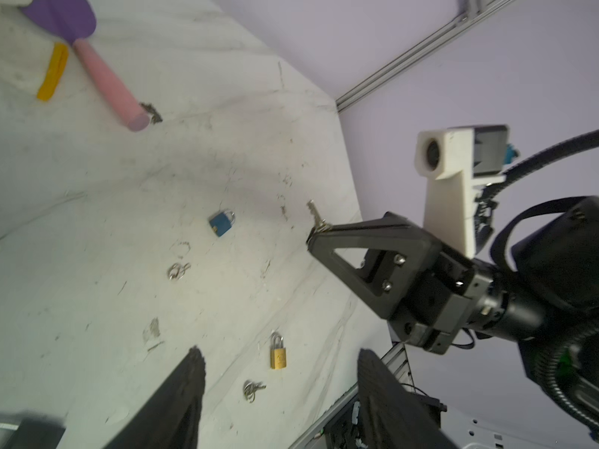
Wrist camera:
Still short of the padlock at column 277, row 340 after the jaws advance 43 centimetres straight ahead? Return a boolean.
false
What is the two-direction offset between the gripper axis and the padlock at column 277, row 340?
left 0.8 centimetres, then down 23.4 centimetres
